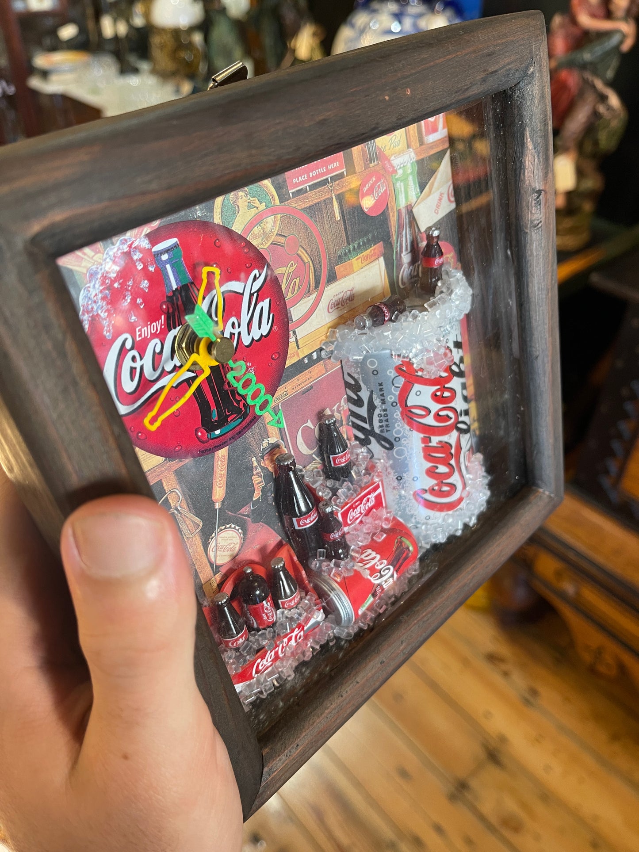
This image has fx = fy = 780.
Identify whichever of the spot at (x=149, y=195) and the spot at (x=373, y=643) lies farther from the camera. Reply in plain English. The more distant is the spot at (x=373, y=643).
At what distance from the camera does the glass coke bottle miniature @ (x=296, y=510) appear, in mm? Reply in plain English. 187 millimeters, roughly.
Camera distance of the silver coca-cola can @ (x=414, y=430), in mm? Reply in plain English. It's 206 millimeters away.
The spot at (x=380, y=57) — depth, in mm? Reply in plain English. 156 millimeters from the camera.
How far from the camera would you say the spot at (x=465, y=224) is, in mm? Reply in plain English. About 196 millimeters from the camera.
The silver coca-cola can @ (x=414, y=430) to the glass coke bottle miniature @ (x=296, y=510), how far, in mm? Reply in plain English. Straight line: 41 millimeters.
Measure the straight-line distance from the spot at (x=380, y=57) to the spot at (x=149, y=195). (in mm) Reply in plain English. I get 59 millimeters.
